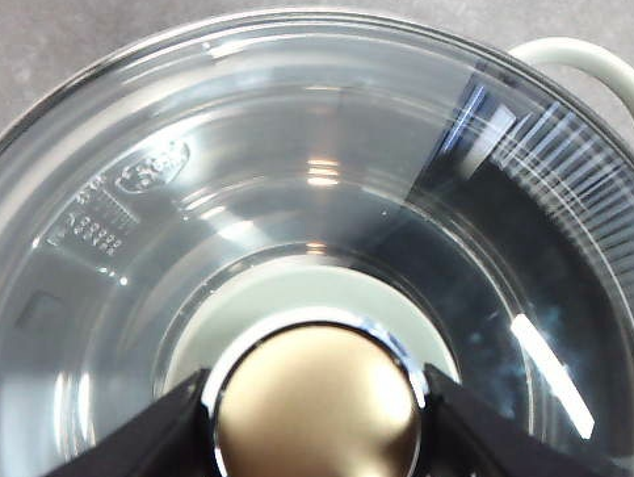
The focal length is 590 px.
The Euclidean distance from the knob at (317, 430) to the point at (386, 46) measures 10.7 cm.
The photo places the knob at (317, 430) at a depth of 10.4 cm.
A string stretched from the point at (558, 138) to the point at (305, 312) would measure 10.1 cm.
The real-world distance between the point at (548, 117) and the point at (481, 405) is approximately 9.4 cm.
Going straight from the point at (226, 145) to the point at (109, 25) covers 21.5 cm.
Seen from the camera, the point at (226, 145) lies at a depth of 17.1 cm.
